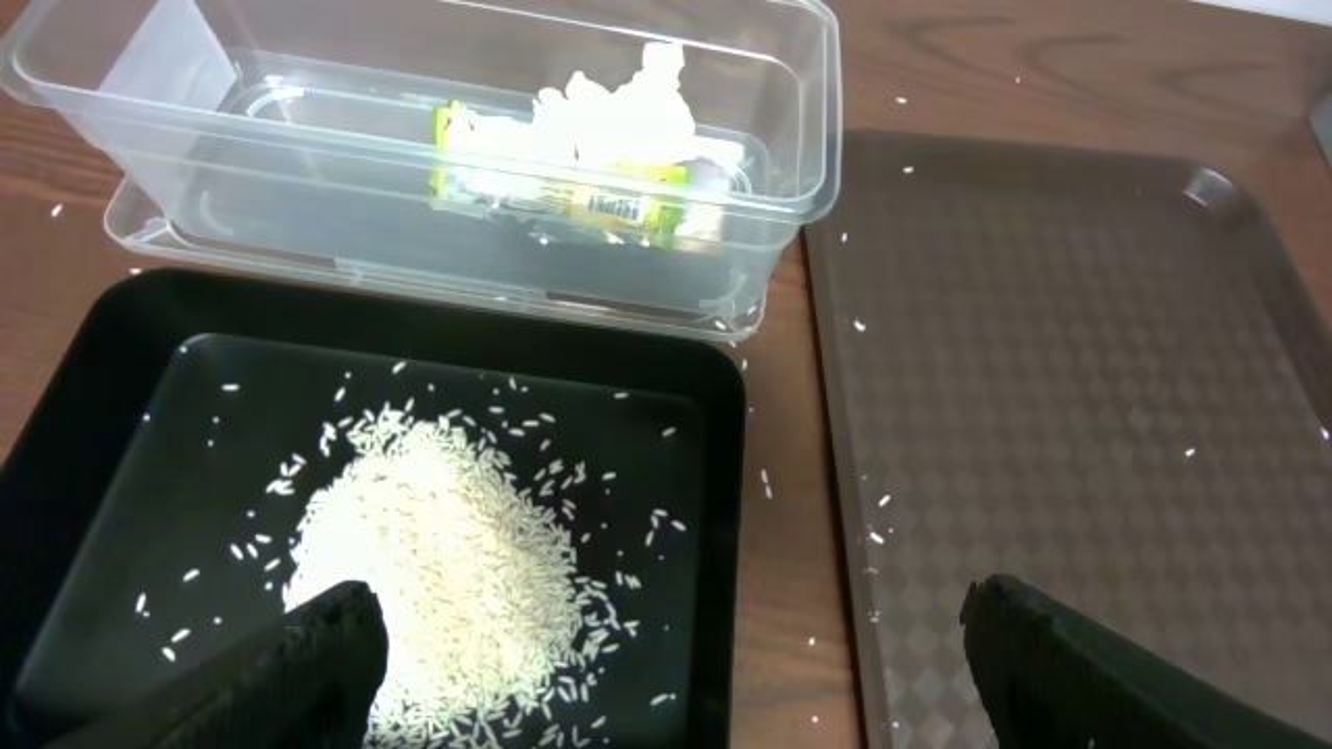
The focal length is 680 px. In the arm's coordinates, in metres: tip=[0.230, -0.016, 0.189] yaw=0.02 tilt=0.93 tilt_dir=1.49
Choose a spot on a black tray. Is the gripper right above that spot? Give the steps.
Black tray: at (132, 489)
Spot straight below the gripper: (598, 681)
Error right in the picture ≈ -0.201 m
Error up in the picture ≈ 0.069 m
Picture right, in the arm's axes = (cos(yaw), sin(yaw)) = (cos(0.02), sin(0.02)) = (1.000, 0.020)
Picture up, in the arm's axes = (-sin(yaw), cos(yaw)) = (-0.020, 1.000)
Move = error right × picture right + error up × picture up = -0.201 × (1.000, 0.020) + 0.069 × (-0.020, 1.000) = (-0.202, 0.065) m
Goal = tip + move = (0.230, -0.016) + (-0.202, 0.065) = (0.028, 0.049) m
Length of the move = √((-0.202)² + 0.065²) = 0.212 m
Lined up (within 0.02 m)? 0.212 ≥ 0.02, so no
